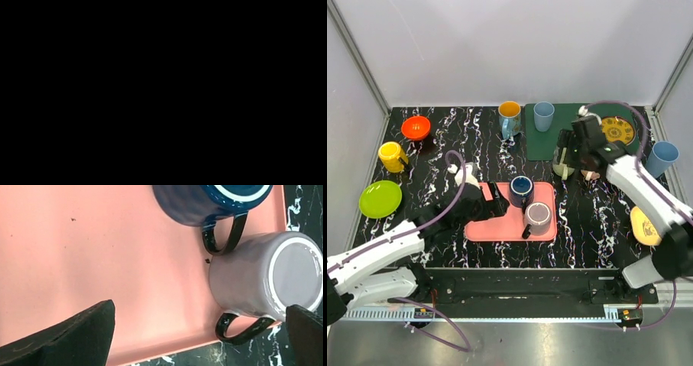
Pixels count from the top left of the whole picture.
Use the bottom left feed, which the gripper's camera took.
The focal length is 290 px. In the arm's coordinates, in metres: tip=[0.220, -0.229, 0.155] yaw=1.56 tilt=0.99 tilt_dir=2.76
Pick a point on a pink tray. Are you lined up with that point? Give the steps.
Pink tray: pixel (63, 225)
Where the gripper would land if it went straight down: (128, 295)
Error right in the picture ≈ -0.057 m
Error up in the picture ≈ 0.060 m
Picture right, in the arm's axes = (cos(yaw), sin(yaw)) = (cos(1.56), sin(1.56)) = (0.011, 1.000)
Picture up, in the arm's axes = (-sin(yaw), cos(yaw)) = (-1.000, 0.011)
Move = error right × picture right + error up × picture up = -0.057 × (0.011, 1.000) + 0.060 × (-1.000, 0.011) = (-0.061, -0.056) m
New position = tip + move = (0.220, -0.229) + (-0.061, -0.056) = (0.159, -0.285) m
Distance to move = √((-0.061)² + (-0.056)²) = 0.083 m
Lined up (within 0.02 m)? 0.083 ≥ 0.02, so no
